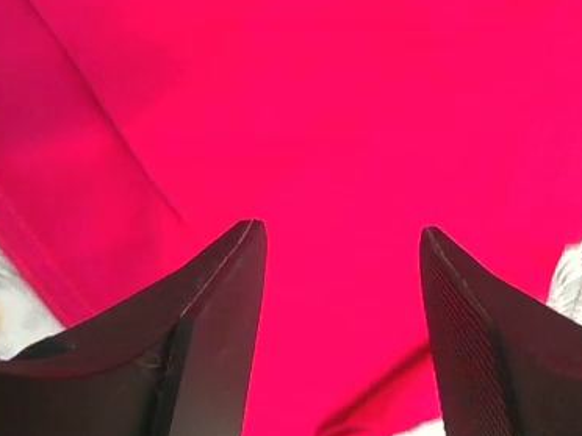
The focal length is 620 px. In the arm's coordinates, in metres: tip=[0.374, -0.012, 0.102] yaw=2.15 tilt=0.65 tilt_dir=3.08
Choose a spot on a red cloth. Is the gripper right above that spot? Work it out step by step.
Red cloth: pixel (357, 14)
Spot straight below the gripper: (249, 139)
Gap right in the picture ≈ 0.040 m
Gap up in the picture ≈ 0.041 m
Picture right, in the arm's axes = (cos(yaw), sin(yaw)) = (cos(2.15), sin(2.15)) = (-0.547, 0.837)
Picture up, in the arm's axes = (-sin(yaw), cos(yaw)) = (-0.837, -0.547)
Move = gap right · picture right + gap up · picture up = 0.040 · (-0.547, 0.837) + 0.041 · (-0.837, -0.547) = (-0.056, 0.011) m
New position = tip + move = (0.374, -0.012) + (-0.056, 0.011) = (0.318, -0.001) m
Length of the move = √((-0.056)² + 0.011²) = 0.057 m
Lined up (within 0.02 m)? 0.057 ≥ 0.02, so no
